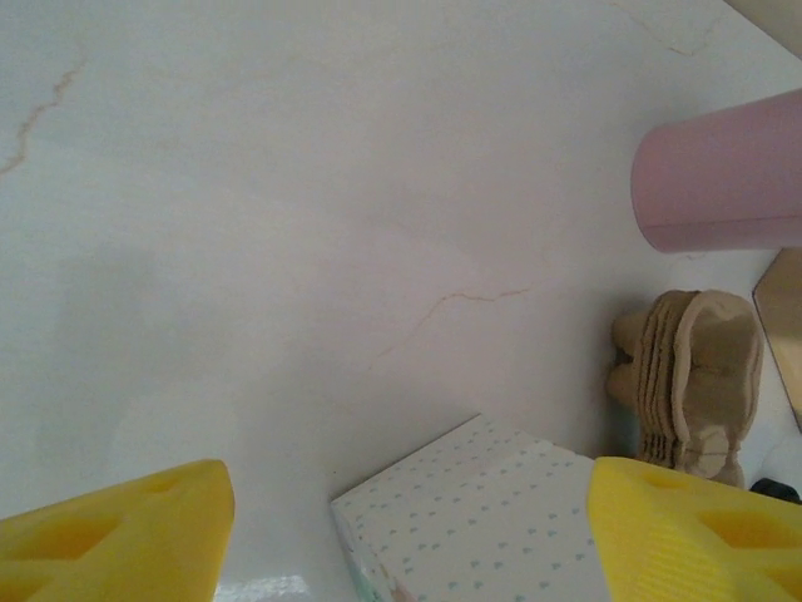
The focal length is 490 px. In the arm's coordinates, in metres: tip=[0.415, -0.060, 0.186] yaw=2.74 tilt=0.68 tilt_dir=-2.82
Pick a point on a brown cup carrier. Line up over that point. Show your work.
Brown cup carrier: pixel (686, 373)
Going straight down, the gripper lands at: (230, 370)
Gap right in the picture ≈ 0.264 m
Gap up in the picture ≈ -0.018 m
Picture right, in the arm's axes = (cos(yaw), sin(yaw)) = (cos(2.74), sin(2.74)) = (-0.920, 0.391)
Picture up, in the arm's axes = (-sin(yaw), cos(yaw)) = (-0.391, -0.920)
Move = gap right × picture right + gap up × picture up = 0.264 × (-0.920, 0.391) + (-0.018) × (-0.391, -0.920) = (-0.236, 0.120) m
Target = tip + move = (0.415, -0.060) + (-0.236, 0.120) = (0.179, 0.060) m
Length of the move = √((-0.236)² + 0.120²) = 0.265 m
Lined up before the move (within 0.02 m)? 0.265 ≥ 0.02, so no
